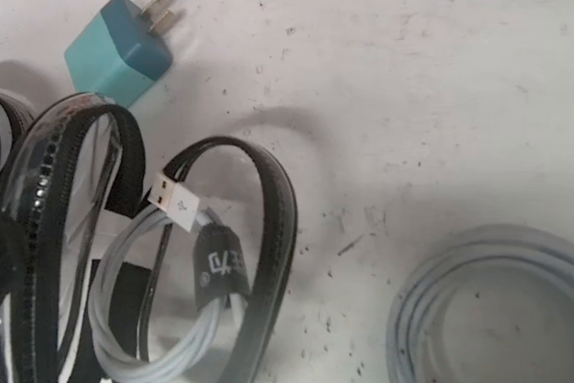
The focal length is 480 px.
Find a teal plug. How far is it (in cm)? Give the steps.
Pixel: (120, 59)
Edges: (93, 19), (160, 77)
Apparent span = √((160 - 93)² + (77 - 19)²) = 89 px
Real span ≈ 4.5 cm
Depth = focal length · real span / apparent span = 480 · 4.5 / 89 = 24.3 cm
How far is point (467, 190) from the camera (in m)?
0.168
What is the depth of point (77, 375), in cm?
15.2
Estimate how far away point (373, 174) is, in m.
0.185
